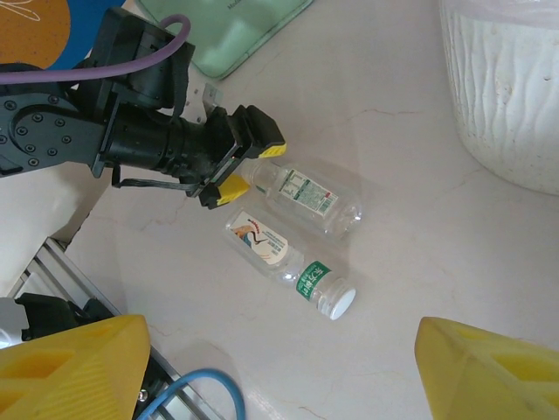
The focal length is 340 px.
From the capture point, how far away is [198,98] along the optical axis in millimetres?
390

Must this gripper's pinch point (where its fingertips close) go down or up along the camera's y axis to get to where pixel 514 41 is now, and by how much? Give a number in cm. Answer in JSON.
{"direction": "up", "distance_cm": 12.7}

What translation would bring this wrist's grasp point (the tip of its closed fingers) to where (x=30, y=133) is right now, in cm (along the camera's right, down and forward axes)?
(-17.2, -8.6, 14.0)

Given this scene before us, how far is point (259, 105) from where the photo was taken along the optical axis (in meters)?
0.539

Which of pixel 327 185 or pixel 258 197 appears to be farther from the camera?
pixel 258 197

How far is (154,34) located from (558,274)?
1.270 feet

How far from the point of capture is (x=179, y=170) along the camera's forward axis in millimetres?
330

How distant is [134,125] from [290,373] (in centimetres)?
28.7

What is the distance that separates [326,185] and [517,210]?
18.4cm

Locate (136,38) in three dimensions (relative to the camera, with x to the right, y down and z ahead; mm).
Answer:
(-105, -128, 254)

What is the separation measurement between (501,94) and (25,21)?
25.35 inches

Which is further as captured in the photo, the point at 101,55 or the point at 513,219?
the point at 513,219

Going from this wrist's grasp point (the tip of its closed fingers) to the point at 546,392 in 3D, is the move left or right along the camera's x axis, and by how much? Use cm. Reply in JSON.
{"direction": "right", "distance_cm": 4.5}

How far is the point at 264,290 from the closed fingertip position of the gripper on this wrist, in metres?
0.324

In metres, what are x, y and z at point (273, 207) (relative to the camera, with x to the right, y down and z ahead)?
(-0.005, -0.003, 0.393)

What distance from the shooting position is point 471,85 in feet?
0.847

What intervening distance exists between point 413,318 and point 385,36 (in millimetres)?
381

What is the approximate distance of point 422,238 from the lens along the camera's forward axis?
0.354m

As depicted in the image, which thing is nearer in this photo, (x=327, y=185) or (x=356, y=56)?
(x=327, y=185)

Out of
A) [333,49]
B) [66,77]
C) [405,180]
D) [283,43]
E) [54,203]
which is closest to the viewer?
[66,77]

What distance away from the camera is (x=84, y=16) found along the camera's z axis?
57.3 cm

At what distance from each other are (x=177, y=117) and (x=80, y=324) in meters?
0.322

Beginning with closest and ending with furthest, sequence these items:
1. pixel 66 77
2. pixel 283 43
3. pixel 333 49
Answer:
1. pixel 66 77
2. pixel 333 49
3. pixel 283 43

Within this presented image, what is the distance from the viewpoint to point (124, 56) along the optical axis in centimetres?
25.5

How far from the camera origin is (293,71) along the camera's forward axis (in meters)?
0.537

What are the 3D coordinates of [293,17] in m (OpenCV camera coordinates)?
(0.027, -0.326, 0.579)

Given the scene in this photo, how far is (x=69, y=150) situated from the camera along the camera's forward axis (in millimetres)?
257
